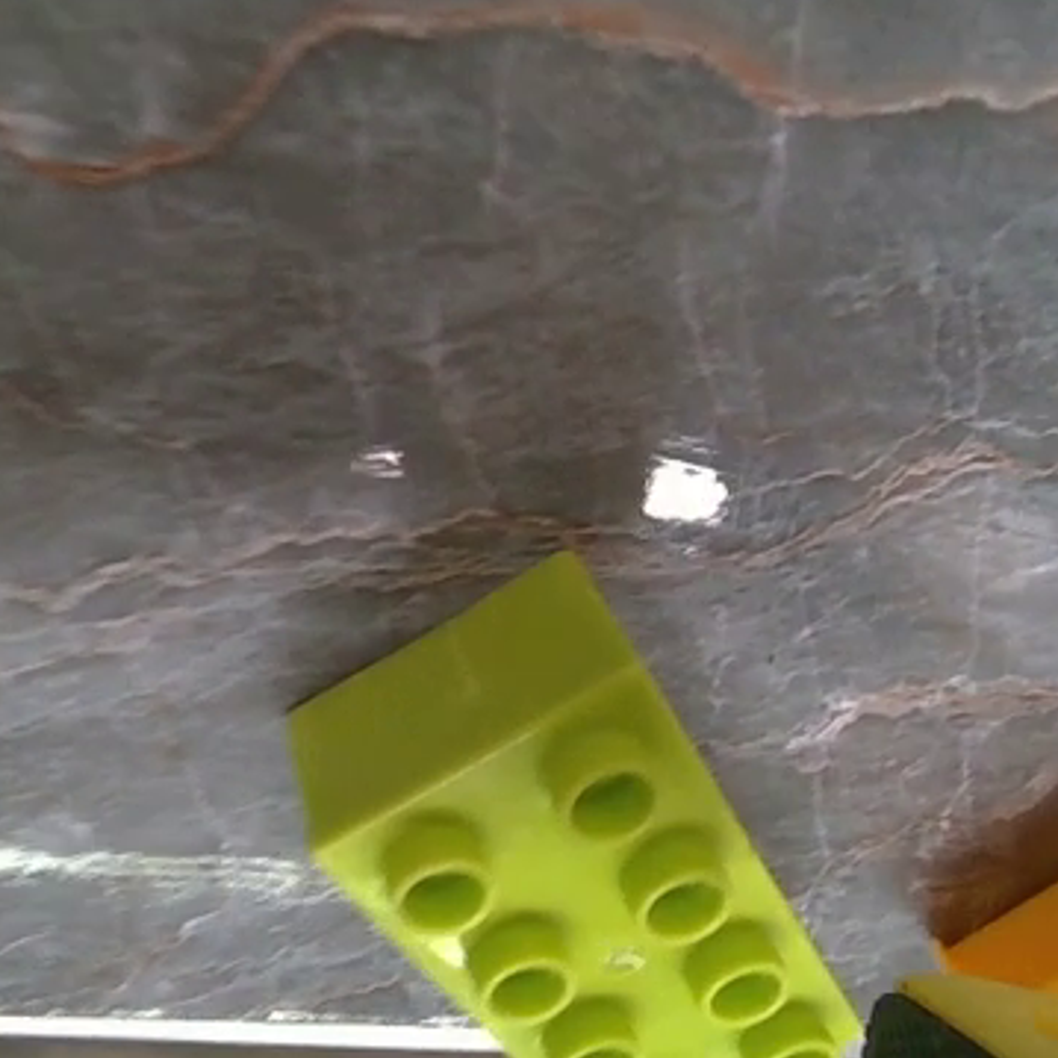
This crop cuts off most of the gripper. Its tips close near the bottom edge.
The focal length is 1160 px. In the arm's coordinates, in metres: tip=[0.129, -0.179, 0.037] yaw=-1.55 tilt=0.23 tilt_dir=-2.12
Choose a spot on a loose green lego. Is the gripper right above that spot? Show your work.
Loose green lego: pixel (567, 862)
Where the gripper would land: (353, 932)
Offset right in the image ≈ 0.019 m
Offset up in the image ≈ 0.005 m
Image right, in the arm's axes = (cos(yaw), sin(yaw)) = (cos(-1.55), sin(-1.55)) = (0.021, -1.000)
Image up, in the arm's axes = (-sin(yaw), cos(yaw)) = (1.000, 0.021)
Move = offset right * image right + offset up * image up = 0.019 * (0.021, -1.000) + 0.005 * (1.000, 0.021) = (0.005, -0.019) m
New position = tip + move = (0.129, -0.179) + (0.005, -0.019) = (0.134, -0.198) m
Distance to move = sqrt(0.005^2 + (-0.019)^2) = 0.01965 m
Lined up (within 0.02 m)? 0.01965 < 0.02, so yes
